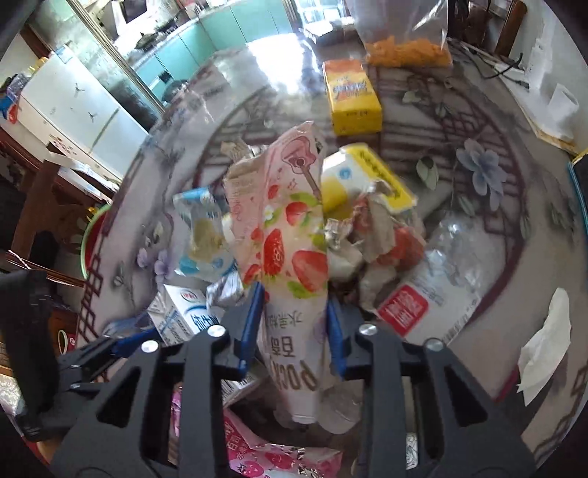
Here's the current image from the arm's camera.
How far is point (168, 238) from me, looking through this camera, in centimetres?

26.1 centimetres

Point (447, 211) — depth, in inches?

7.1 inches

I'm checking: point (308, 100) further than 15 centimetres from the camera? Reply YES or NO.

YES

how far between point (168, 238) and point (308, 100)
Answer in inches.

10.7 inches

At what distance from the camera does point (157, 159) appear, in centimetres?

34.5 centimetres

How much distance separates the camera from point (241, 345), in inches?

2.9 inches

